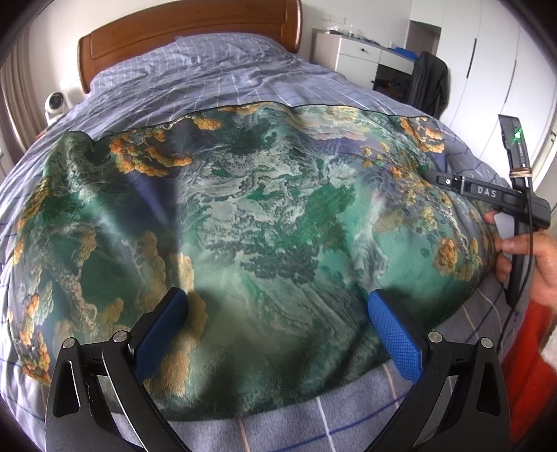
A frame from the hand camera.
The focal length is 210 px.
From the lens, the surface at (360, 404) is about 3.2 in away.
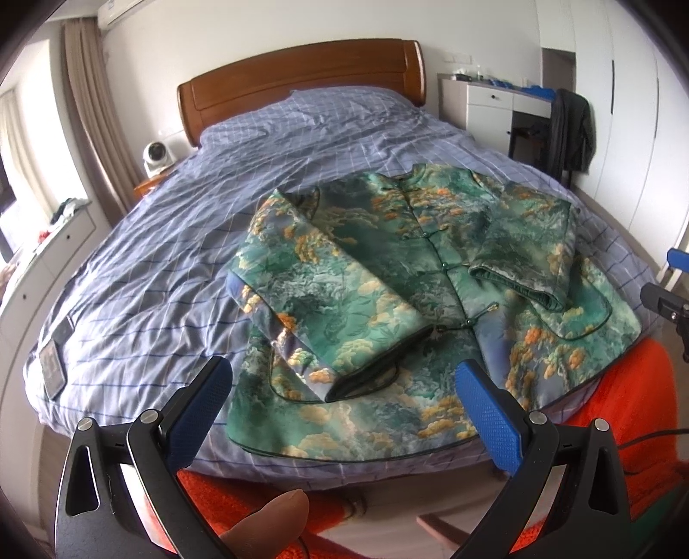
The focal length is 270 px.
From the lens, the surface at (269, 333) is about 11.5 in away.
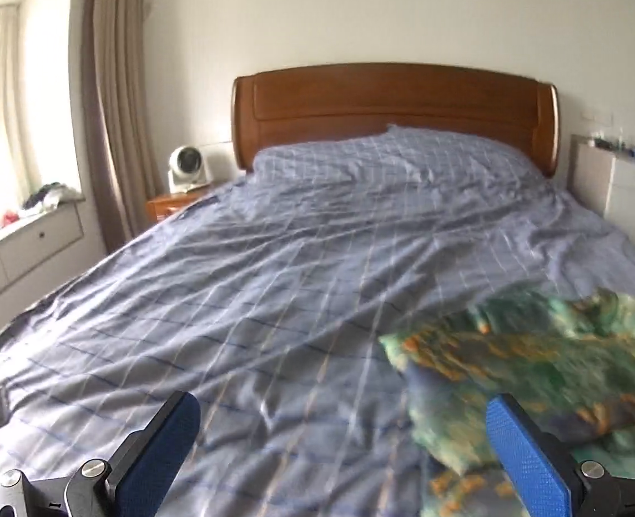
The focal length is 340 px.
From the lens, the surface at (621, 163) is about 49.3 in away.
